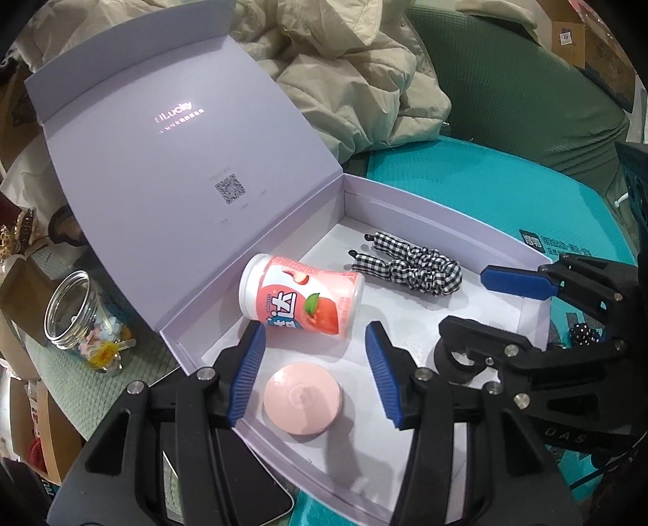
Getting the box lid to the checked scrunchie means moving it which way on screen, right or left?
Right

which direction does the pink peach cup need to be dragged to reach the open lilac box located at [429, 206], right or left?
Right

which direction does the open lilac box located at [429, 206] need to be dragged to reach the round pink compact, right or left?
Left

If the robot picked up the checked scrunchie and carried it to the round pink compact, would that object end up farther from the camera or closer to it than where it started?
Closer

